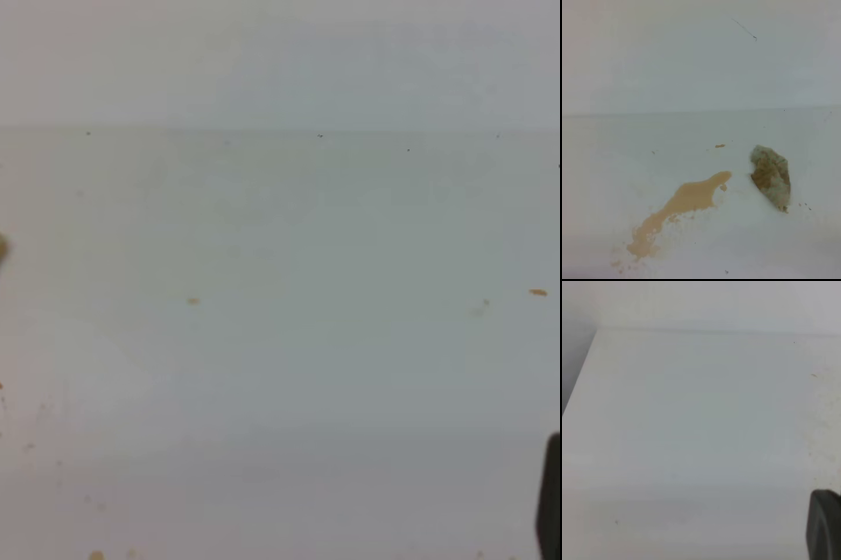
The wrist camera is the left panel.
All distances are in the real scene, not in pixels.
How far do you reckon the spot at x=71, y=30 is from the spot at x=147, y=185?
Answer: 0.136 m
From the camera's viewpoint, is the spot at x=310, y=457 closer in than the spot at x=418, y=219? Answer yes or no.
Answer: yes
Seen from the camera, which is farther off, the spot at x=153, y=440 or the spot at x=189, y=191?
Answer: the spot at x=189, y=191
